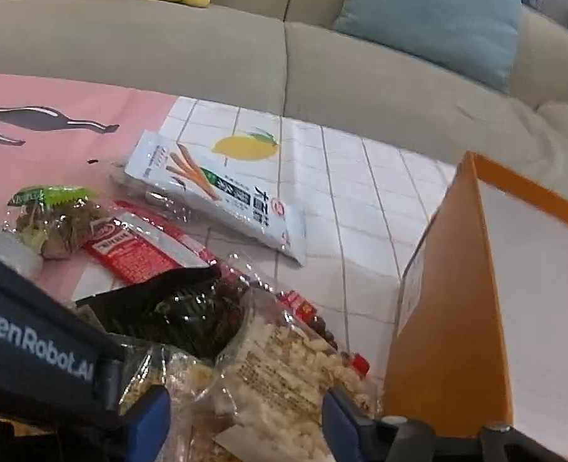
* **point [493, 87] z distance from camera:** 100.3 centimetres
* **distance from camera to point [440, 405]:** 15.9 centimetres
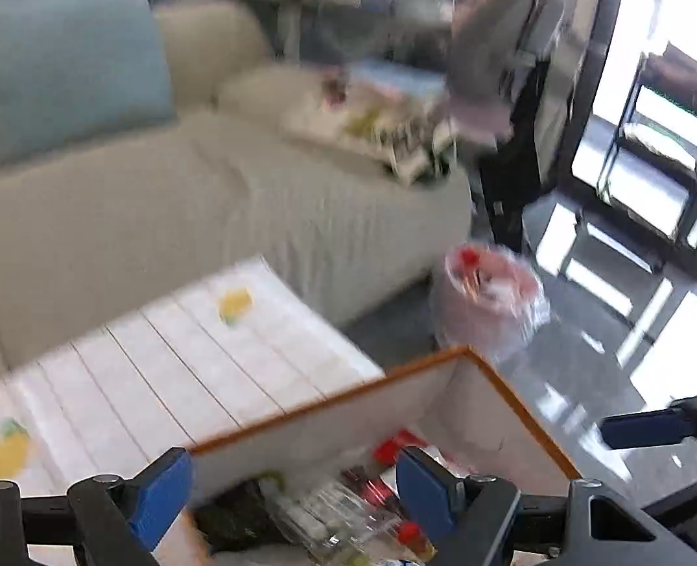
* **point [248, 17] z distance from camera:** 125.9 centimetres
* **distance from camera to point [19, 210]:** 70.1 centimetres
